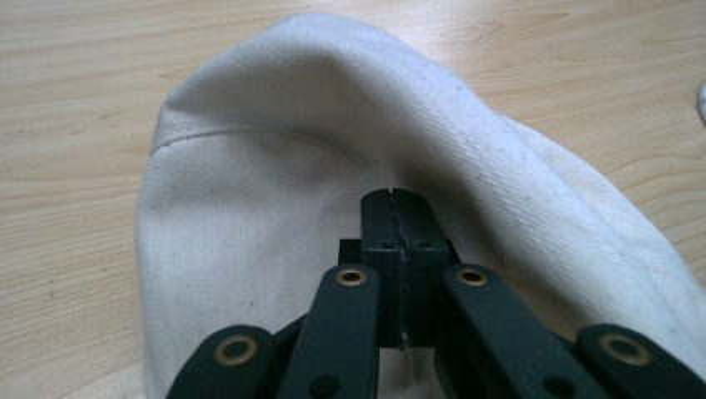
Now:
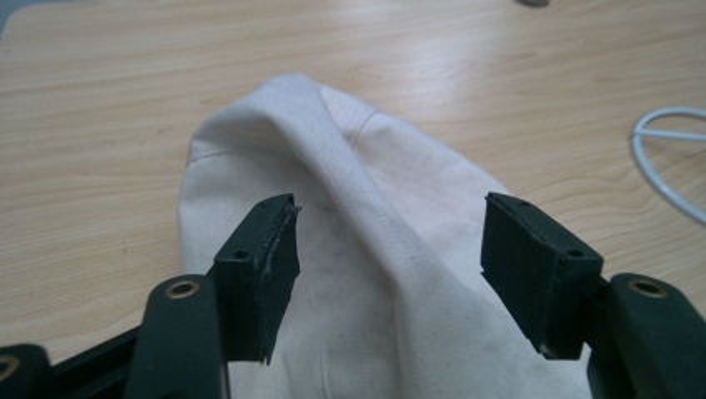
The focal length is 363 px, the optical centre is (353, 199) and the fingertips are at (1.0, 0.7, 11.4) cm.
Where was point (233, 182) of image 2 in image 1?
[233, 179]
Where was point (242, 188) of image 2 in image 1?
[246, 190]
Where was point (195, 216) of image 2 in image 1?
[169, 237]
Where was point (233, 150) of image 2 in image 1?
[234, 128]
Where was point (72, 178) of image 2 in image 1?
out of view
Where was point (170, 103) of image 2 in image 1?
[119, 79]
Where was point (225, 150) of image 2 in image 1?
[220, 128]
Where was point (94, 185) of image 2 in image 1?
[2, 196]
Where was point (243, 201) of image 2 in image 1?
[250, 211]
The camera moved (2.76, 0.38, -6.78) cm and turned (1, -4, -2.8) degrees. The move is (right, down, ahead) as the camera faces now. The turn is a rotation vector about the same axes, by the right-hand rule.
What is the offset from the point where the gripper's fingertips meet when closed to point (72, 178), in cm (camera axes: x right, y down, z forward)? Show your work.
In image 1: out of view, so can't triangulate
Estimated depth ~ 24.4 cm
Right of the camera ~ -19.1 cm
Down from the camera ~ -1.4 cm
Offset = (right, down, depth) - fingertips = (-19.1, -1.4, 24.4) - (1.0, 0.7, 11.4) = (-20.1, -2.1, 13.0) cm
Between the fingers? no
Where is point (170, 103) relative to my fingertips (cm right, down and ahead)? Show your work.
In image 1: (119, 79)
Lens distortion: small
Without the rotation = (119, 79) rotated by (-1, 4, 2.8) degrees = (160, 80)
Parallax in y = 80 - 103 = -23 px
Pixels from centre = 80 - 199 = -119 px
Depth = (focal length * move down - pixels from centre * move ahead) / parallax = (363 * 0.38 - (-119) * (-6.78)) / (-23) = (137.94 - 806.82) / (-23) = -668.88 / (-23) = 29.1 cm
Right of the camera ~ -14.8 cm
Down from the camera ~ -7.8 cm
Offset = (right, down, depth) - fingertips = (-14.8, -7.8, 29.1) - (1.0, 0.7, 11.4) = (-15.8, -8.5, 17.7) cm
Between the fingers? no
